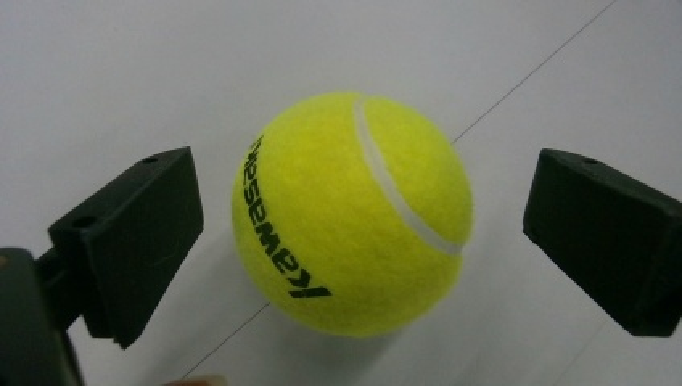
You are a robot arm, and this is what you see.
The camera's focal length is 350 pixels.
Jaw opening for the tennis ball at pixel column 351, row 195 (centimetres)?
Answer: ~5 cm
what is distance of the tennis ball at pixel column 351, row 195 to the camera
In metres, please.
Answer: ~0.07 m
